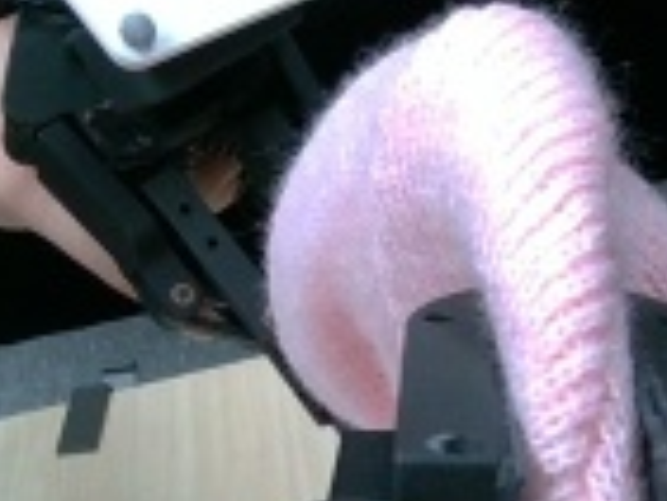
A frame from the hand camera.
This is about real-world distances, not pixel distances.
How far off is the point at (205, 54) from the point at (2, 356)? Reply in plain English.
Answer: As the crow flies, the point at (2, 356) to the point at (205, 54) is 146.6 centimetres.
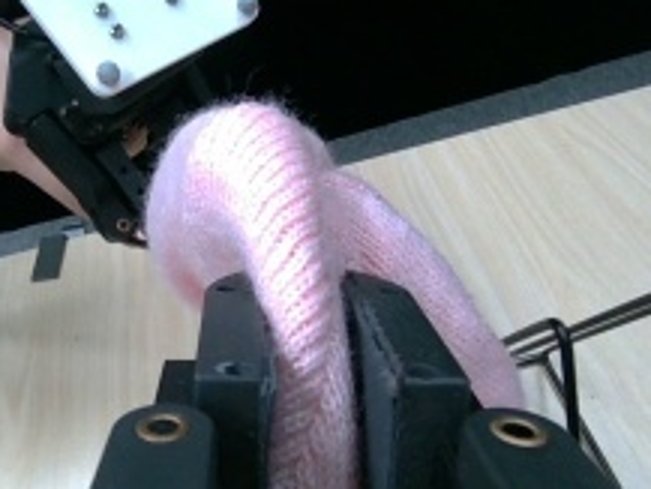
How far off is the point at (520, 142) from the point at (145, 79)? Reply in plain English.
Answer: As the crow flies, the point at (145, 79) to the point at (520, 142) is 36.0 centimetres.
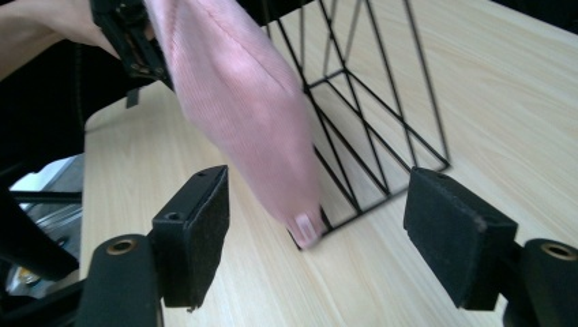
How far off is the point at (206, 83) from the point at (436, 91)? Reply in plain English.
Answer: As the crow flies, the point at (436, 91) to the point at (206, 83) is 27.2 centimetres.
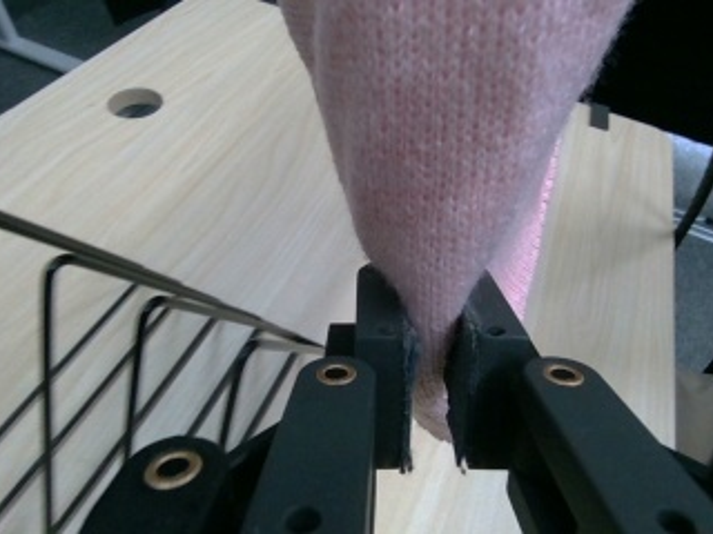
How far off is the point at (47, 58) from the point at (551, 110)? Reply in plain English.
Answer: As the crow flies, the point at (551, 110) to the point at (47, 58) is 199.4 centimetres.
